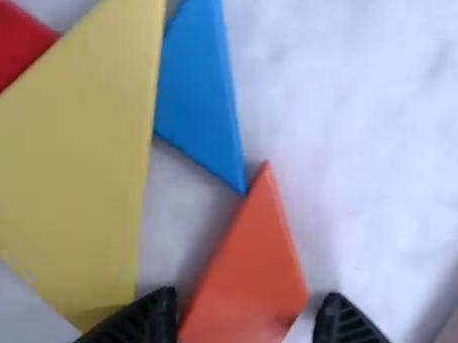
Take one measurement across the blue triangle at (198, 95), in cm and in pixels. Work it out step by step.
Physical size ≈ 1.5 cm
Edge pixels: (157, 101), (232, 91)
Size in the image = √((232 - 157)² + (101 - 91)²) = 76 px
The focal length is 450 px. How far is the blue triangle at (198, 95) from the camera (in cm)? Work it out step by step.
Depth = focal length × physical size / size in the image = 450 × 1.5 / 76 = 8.9 cm
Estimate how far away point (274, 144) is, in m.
0.102
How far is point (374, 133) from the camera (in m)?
0.100
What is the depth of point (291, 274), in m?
0.107
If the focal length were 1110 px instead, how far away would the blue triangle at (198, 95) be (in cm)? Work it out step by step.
Depth = focal length × physical size / size in the image = 1110 × 1.5 / 76 = 21.9 cm
